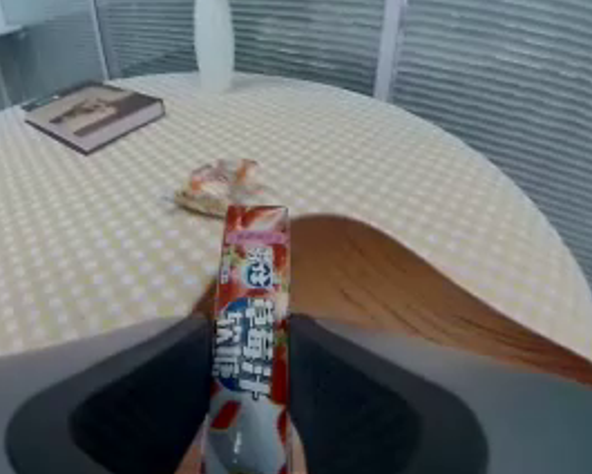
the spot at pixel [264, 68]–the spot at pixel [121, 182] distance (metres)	0.595
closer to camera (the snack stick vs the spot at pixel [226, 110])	snack stick
